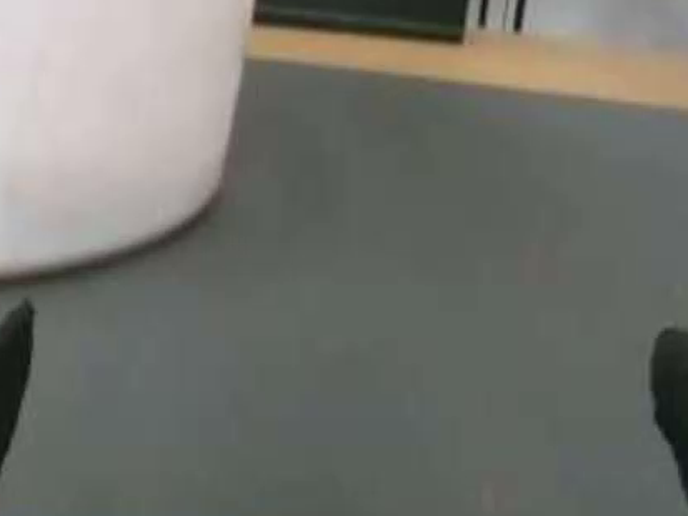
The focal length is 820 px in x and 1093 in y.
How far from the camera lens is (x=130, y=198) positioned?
238mm

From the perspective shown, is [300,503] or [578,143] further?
[578,143]

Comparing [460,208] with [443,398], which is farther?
[460,208]

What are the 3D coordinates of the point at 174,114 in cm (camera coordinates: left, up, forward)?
(5.1, 3.2, 24.1)

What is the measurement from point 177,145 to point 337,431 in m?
0.097

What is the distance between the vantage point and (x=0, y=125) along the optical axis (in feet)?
0.665

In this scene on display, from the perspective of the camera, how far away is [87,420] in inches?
6.88

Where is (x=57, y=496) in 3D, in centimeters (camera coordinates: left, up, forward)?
(5.6, -3.5, 15.3)

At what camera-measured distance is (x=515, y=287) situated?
0.268 metres

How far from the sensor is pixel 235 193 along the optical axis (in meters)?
0.305

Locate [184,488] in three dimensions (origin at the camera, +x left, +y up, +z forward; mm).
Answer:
(33, -35, 161)

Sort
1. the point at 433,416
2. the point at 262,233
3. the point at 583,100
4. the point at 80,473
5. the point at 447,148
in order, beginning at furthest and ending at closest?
the point at 583,100 → the point at 447,148 → the point at 262,233 → the point at 433,416 → the point at 80,473

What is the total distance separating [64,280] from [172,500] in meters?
0.090

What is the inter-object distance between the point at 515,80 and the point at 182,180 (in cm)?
35.8

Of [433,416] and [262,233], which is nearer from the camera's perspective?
[433,416]

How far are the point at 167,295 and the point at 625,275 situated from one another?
159mm

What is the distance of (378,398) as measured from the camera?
200mm

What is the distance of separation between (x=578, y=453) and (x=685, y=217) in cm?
19.4

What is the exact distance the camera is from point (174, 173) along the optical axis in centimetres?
25.1

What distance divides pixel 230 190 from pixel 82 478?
159 millimetres

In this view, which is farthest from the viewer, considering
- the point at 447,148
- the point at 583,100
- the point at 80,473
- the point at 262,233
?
the point at 583,100

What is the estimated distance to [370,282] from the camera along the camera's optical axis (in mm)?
256

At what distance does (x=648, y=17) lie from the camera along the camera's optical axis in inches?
122.97
